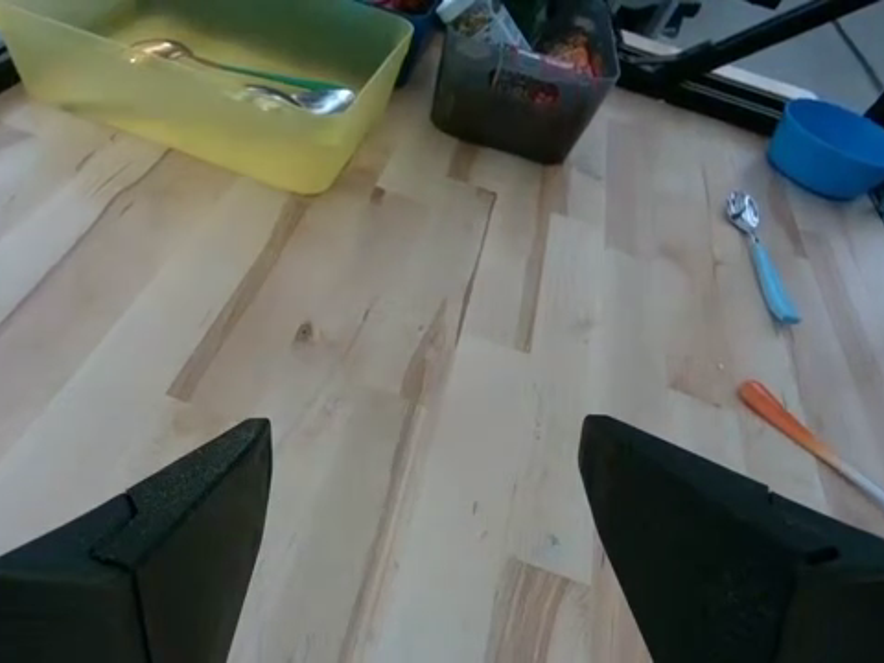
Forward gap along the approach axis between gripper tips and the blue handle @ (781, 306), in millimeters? Approx. 309 millimeters.
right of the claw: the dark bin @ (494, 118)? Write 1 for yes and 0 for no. 1
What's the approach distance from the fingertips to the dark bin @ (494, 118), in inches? Approx. 16.5 inches.
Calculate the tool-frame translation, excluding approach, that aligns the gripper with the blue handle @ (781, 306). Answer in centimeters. 27.9 centimeters right / 6.8 centimeters down.
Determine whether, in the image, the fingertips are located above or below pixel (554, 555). Above.
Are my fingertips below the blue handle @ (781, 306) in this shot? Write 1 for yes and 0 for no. 1.
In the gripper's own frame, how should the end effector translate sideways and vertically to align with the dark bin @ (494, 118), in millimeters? 85 millimeters right / 57 millimeters up.
